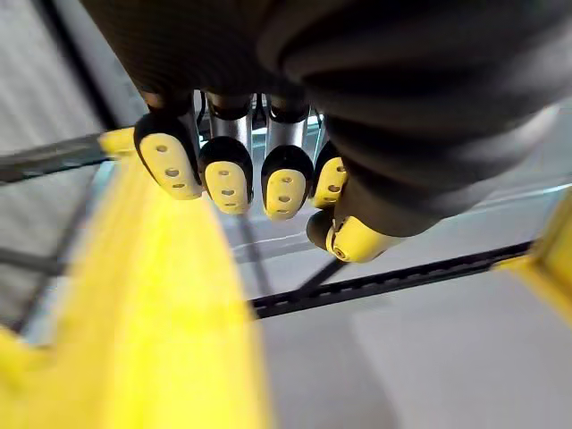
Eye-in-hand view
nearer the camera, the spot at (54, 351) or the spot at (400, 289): The spot at (54, 351).
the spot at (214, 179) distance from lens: 11.2 cm.
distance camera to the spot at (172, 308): 15.3 cm.
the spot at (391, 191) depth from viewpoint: 6.8 cm.
